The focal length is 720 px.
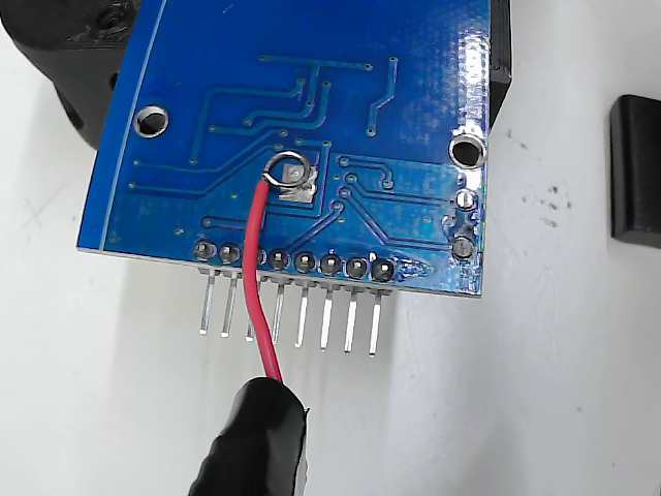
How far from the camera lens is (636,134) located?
0.224 metres

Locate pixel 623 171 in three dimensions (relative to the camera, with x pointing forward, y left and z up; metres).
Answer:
(0.224, -0.093, 0.027)

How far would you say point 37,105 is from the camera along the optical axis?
0.249 m

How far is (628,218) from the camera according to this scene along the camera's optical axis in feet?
0.715

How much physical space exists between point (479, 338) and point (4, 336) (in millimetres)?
163

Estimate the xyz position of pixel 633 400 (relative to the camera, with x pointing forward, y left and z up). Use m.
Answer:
(0.211, -0.093, -0.049)

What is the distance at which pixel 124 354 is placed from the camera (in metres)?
0.220

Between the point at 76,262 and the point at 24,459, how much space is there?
0.073 meters

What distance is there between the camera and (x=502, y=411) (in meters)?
0.212

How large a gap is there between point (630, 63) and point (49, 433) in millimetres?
253

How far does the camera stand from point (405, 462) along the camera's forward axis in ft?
0.684

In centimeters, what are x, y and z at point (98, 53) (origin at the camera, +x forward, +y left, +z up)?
(17.0, 6.6, 5.2)

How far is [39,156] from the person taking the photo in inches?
9.55

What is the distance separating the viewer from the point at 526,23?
0.254 metres

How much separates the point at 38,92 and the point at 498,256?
0.608 feet

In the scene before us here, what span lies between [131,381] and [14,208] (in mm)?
82

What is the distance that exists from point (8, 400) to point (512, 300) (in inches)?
6.89

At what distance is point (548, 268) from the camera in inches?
8.87
